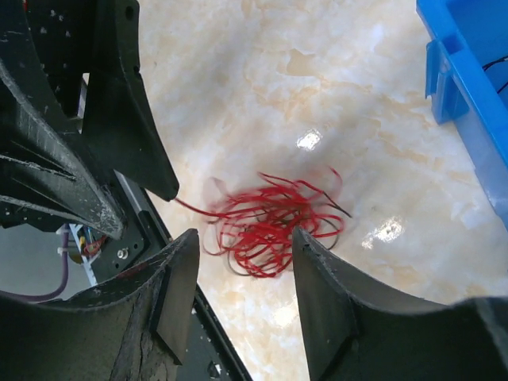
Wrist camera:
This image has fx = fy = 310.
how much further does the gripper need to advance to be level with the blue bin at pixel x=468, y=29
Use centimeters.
11.2 centimeters
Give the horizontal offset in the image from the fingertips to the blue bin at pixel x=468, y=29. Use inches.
Right 5.2 inches
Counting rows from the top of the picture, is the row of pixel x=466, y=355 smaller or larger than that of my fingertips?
Larger
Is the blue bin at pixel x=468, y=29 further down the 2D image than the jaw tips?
No
